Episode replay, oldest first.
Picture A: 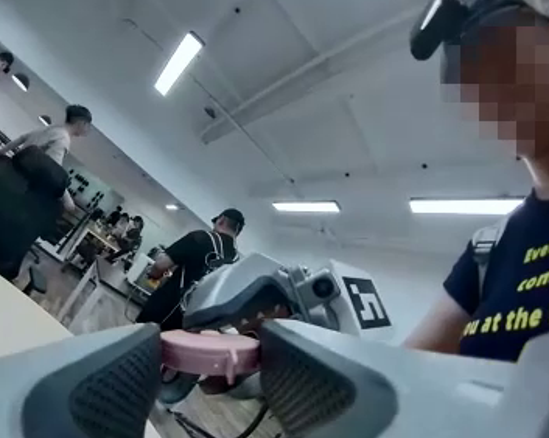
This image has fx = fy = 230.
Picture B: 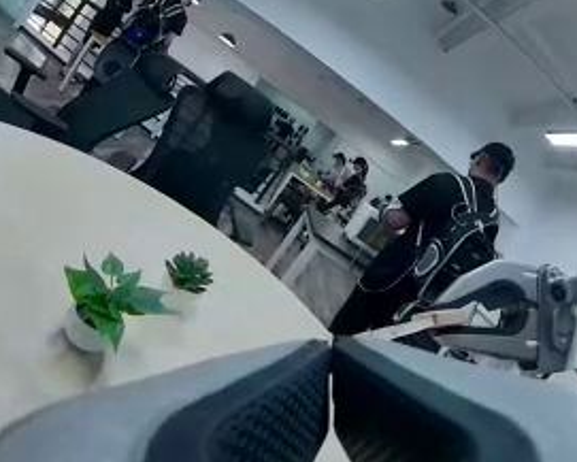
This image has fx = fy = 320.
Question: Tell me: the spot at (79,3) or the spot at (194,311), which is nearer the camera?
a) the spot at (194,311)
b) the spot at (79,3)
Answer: a)

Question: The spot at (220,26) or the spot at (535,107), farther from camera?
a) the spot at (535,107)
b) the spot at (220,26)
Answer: b)

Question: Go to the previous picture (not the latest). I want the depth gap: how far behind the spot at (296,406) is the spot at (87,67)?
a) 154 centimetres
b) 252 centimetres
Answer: b)

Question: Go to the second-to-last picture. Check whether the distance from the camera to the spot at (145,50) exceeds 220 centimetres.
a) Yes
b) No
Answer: a)

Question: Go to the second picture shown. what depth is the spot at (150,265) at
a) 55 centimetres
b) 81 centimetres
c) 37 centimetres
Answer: a)

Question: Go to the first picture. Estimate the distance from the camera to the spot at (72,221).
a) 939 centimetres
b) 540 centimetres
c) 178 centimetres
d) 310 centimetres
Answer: d)

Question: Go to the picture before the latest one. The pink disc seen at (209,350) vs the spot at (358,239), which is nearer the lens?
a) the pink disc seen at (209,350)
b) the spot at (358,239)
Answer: a)

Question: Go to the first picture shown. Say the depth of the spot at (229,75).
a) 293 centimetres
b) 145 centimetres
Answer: a)

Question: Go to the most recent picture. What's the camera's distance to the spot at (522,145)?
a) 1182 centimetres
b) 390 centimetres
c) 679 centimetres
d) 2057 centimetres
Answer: b)

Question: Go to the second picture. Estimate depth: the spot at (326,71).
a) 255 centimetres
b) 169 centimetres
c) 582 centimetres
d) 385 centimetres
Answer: d)

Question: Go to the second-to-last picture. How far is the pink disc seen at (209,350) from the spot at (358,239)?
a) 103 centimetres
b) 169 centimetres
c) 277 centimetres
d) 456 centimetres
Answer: d)

